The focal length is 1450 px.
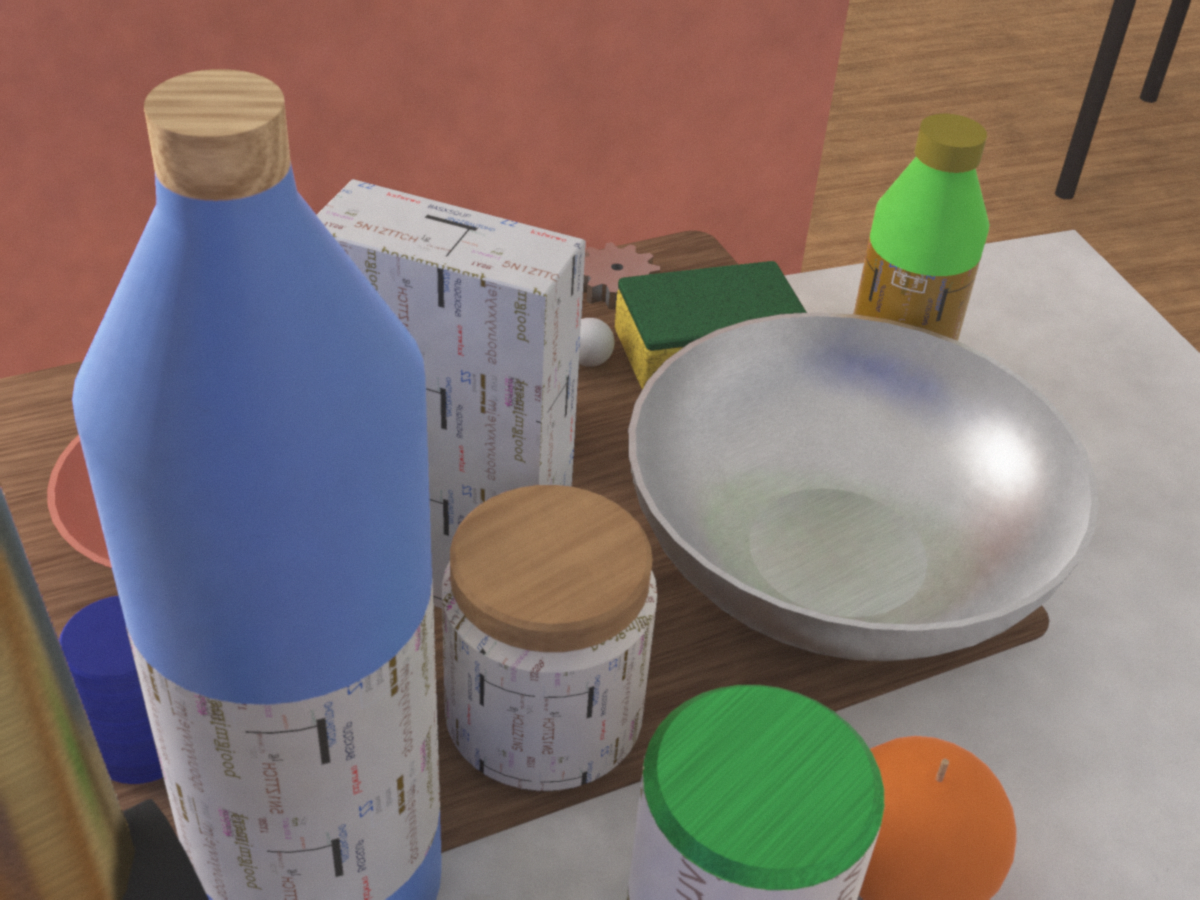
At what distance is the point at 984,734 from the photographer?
0.592m

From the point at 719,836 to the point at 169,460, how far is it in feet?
0.636

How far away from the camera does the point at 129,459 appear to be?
341 mm

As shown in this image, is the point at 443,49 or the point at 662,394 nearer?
the point at 662,394

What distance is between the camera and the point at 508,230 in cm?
52.1

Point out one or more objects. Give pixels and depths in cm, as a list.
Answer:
- bottle (929, 232): 66.1 cm
- jar (547, 636): 49.5 cm

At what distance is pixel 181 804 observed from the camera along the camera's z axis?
0.443m

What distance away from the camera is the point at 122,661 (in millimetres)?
512

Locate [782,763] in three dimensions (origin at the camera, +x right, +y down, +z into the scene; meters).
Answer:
(0.056, 0.096, 0.442)

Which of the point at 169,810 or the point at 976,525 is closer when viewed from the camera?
the point at 169,810

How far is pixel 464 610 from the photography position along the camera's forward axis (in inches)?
20.08

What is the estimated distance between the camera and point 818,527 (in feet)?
2.190

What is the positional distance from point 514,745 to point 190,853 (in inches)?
4.86

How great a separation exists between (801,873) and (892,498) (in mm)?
297

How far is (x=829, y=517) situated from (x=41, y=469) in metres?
0.368

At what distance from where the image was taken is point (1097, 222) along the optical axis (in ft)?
6.861

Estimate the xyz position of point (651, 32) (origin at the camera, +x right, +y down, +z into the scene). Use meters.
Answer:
(0.038, -0.312, 1.080)

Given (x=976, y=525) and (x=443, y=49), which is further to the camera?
(x=443, y=49)
